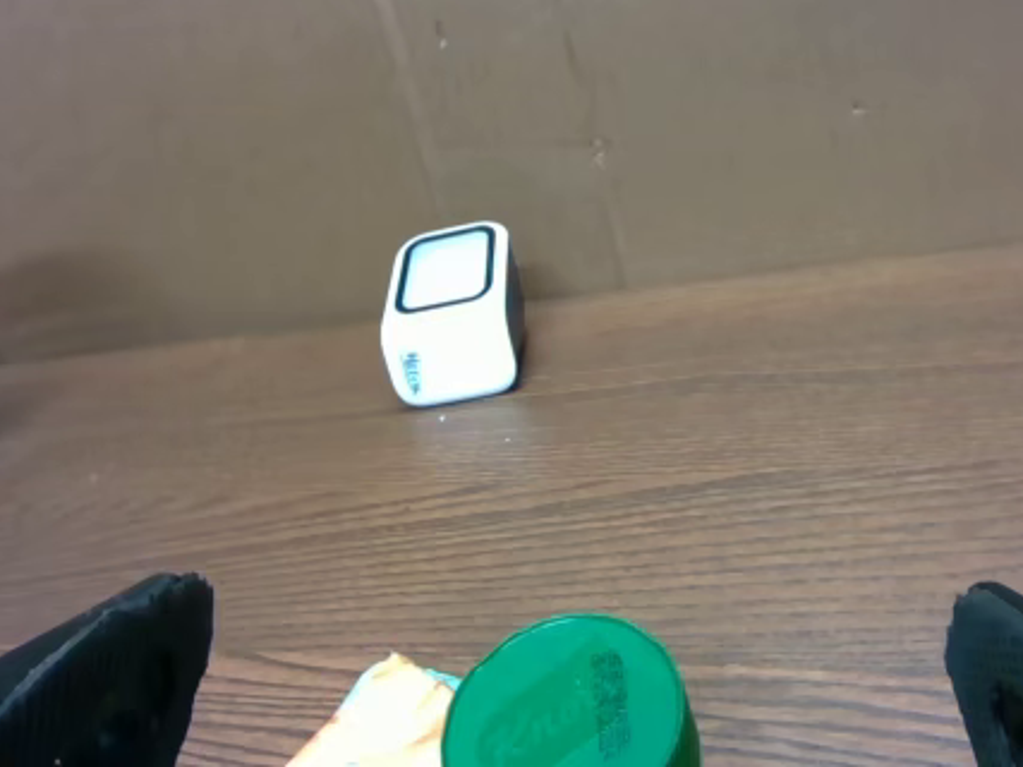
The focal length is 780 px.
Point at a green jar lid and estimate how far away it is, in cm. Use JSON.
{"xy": [571, 698], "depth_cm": 20.4}
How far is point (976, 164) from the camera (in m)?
0.54
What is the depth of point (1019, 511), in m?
0.33
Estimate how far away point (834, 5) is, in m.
0.52
